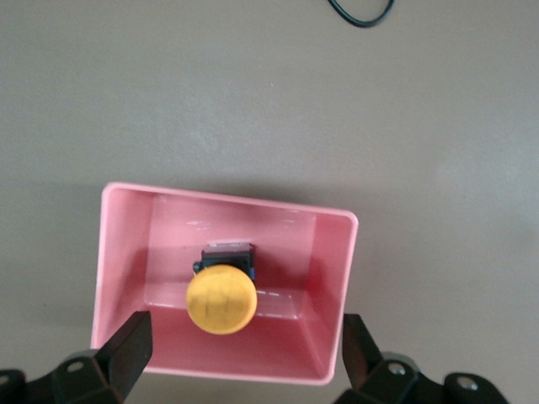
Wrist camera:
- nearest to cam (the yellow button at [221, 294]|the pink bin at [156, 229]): yellow button
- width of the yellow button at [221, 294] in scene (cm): 4
